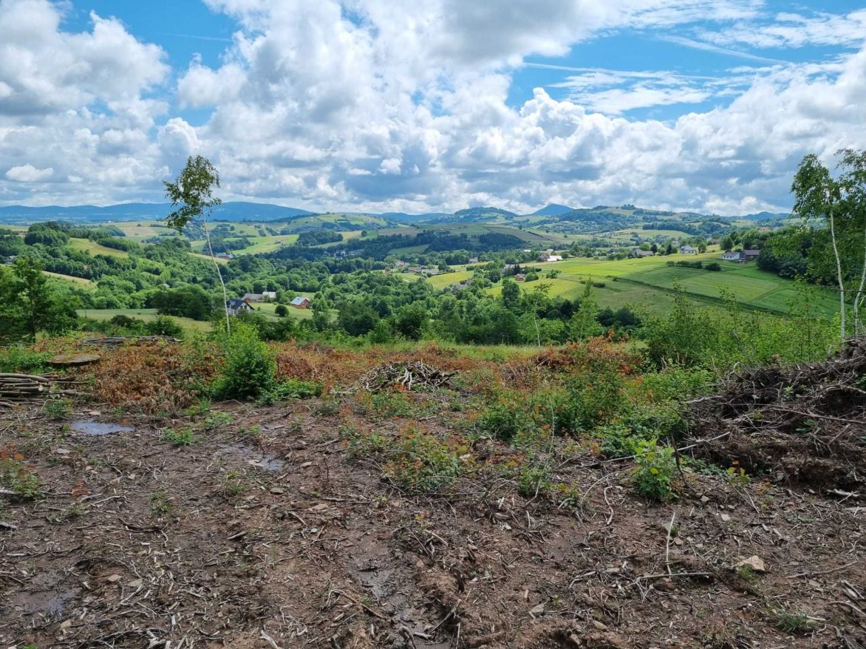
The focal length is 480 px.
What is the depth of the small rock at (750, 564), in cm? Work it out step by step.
Edge pixels: (736, 563), (765, 569)
True size ≈ 24.6 cm
Size in pixels = √((765 - 736)² + (569 - 563)²) = 30 px
Depth = focal length · true size / size in pixels = 480 · 24.6 / 30 = 393.6 cm
